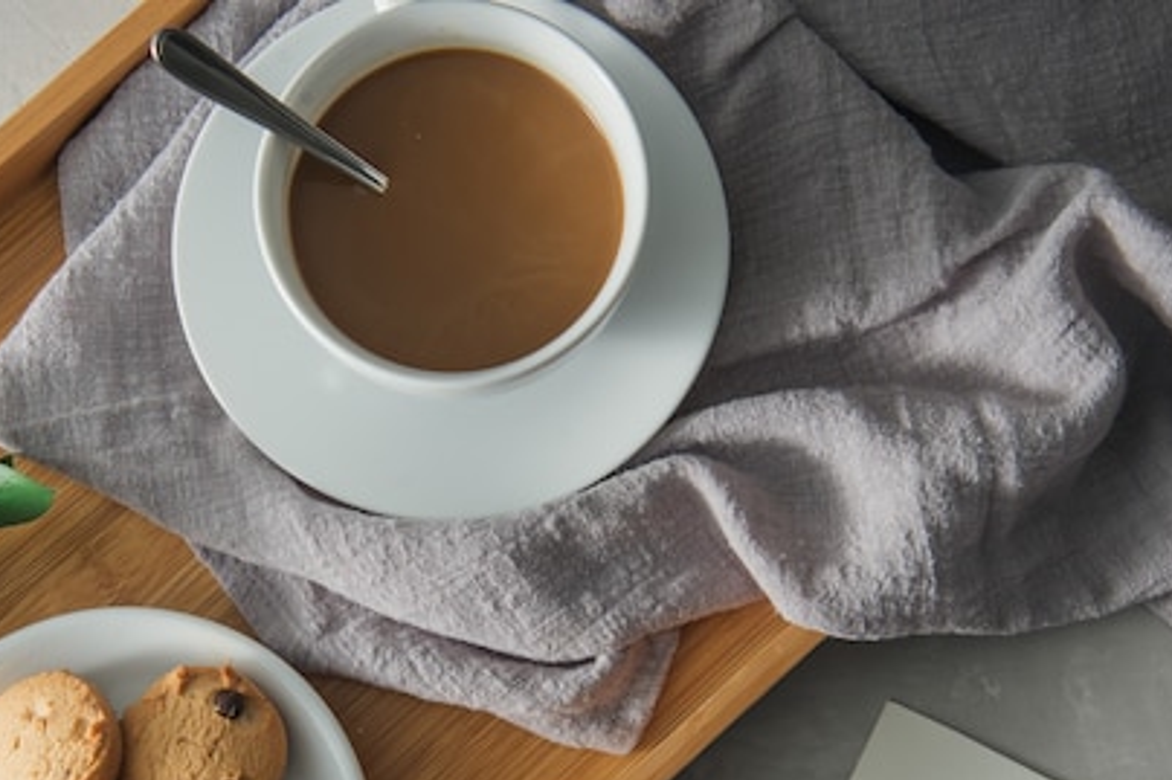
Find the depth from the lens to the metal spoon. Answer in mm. 643
